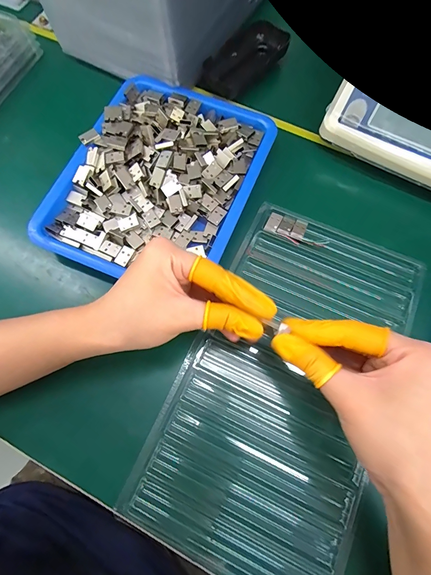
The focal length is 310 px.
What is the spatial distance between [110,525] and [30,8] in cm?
63.9

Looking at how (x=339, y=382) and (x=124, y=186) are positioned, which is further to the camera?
(x=124, y=186)

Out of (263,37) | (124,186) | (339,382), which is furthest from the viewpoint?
(263,37)

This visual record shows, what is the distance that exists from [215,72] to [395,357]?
350 mm

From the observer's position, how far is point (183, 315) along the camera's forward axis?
0.206m

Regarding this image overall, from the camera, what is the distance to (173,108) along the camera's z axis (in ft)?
1.032

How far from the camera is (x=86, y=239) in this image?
0.945 feet

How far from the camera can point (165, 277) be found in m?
0.200

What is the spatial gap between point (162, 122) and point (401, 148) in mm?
232

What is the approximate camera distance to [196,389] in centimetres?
26.3

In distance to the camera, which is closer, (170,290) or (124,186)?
(170,290)

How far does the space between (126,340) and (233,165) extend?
0.641 feet

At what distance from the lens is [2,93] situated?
0.354 meters

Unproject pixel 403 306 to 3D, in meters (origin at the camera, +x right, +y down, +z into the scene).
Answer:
(0.167, 0.017, 0.280)

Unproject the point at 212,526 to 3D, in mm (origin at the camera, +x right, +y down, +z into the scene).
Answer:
(-2, 181, 238)

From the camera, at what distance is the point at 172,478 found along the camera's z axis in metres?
0.244

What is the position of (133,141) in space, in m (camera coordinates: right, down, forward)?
(-0.080, -0.141, 0.305)

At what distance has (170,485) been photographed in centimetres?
24.2

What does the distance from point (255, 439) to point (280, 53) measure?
0.408 meters

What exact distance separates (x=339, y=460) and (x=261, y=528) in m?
0.078

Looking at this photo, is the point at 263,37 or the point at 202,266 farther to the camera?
the point at 263,37

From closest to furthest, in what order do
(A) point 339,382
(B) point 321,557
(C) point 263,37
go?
(A) point 339,382, (B) point 321,557, (C) point 263,37

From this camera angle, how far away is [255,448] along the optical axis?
260 millimetres
